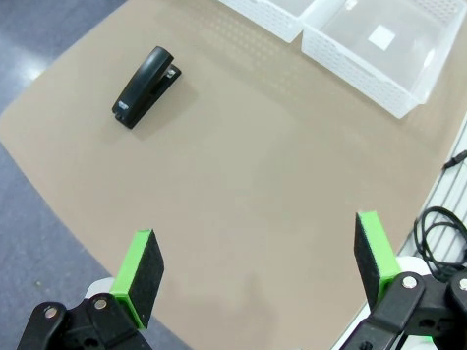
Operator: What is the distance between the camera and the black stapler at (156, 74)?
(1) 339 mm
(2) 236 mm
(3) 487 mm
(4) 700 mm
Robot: (3) 487 mm
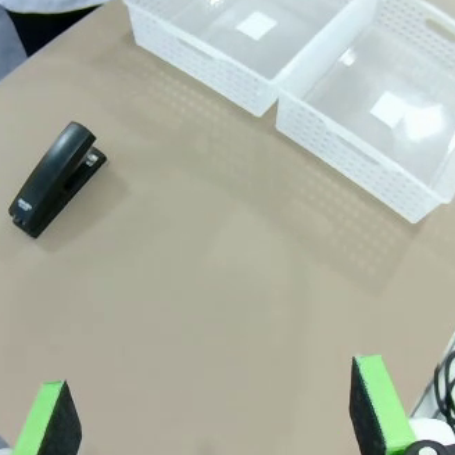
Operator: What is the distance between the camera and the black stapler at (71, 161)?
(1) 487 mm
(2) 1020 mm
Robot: (1) 487 mm
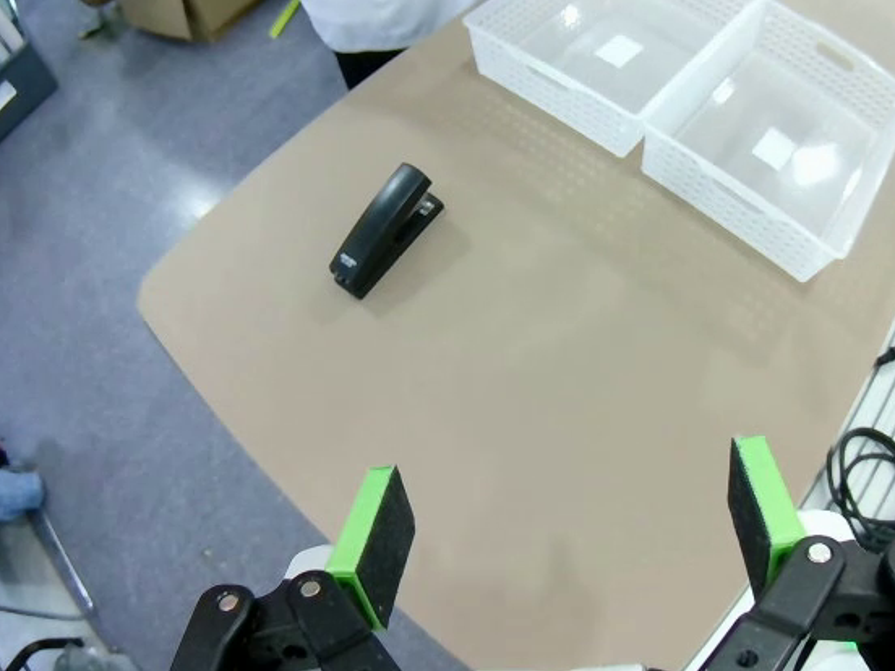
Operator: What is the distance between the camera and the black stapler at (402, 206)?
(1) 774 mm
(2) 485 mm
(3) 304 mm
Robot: (2) 485 mm
